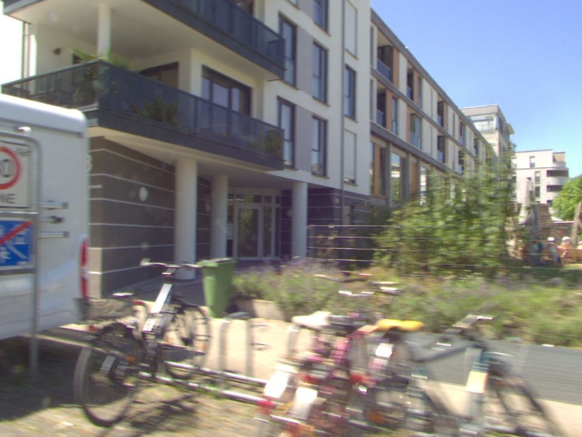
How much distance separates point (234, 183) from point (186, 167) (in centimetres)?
591

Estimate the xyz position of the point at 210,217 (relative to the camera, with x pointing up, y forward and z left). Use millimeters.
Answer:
(43, 18197, 3054)

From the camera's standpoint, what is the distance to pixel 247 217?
22.4 metres

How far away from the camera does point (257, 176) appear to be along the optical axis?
16.5m

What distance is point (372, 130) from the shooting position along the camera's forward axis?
25879 millimetres

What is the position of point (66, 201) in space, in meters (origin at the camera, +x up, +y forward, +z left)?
(0.18, 5.44, 2.53)

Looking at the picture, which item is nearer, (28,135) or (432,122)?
(28,135)

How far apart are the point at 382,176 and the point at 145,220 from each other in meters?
19.6

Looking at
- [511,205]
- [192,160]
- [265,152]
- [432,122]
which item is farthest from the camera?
[432,122]

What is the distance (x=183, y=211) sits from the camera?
510 inches

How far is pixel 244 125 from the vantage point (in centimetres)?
1579

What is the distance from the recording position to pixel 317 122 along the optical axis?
1958 centimetres

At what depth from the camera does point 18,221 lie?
4448mm

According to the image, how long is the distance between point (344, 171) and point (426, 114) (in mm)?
17401

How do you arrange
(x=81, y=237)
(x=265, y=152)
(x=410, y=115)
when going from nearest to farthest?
(x=81, y=237) → (x=265, y=152) → (x=410, y=115)

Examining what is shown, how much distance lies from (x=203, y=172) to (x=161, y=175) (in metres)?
2.49

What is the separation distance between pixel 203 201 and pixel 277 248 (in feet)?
16.9

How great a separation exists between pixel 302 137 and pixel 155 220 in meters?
6.88

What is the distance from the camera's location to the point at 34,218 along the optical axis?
15.1 ft

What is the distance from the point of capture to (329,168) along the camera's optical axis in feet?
64.4

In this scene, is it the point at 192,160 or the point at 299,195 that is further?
the point at 299,195

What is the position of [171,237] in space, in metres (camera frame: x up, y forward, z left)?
(-0.54, 14.24, 3.53)

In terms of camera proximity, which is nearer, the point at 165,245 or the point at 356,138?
the point at 165,245
